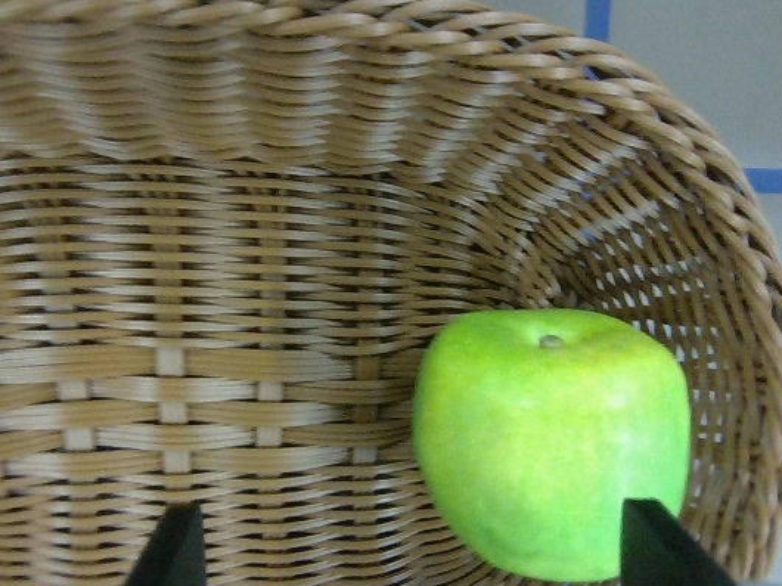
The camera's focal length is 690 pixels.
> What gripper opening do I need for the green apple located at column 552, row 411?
About 7.6 centimeters.
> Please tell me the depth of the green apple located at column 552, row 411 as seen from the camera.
Around 18.1 centimeters.
